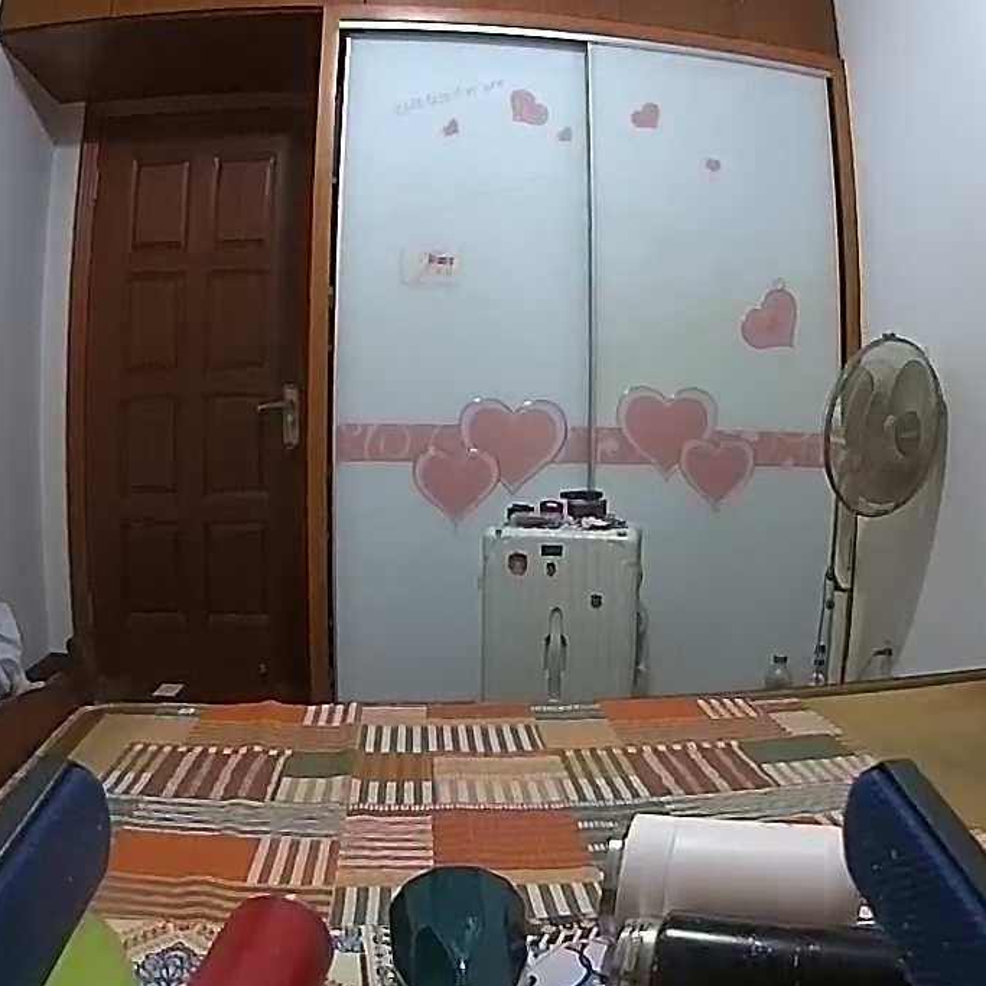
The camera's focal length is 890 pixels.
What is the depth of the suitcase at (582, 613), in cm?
204.5
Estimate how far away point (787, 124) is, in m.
2.37
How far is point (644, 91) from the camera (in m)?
2.32
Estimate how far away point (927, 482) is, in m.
2.09
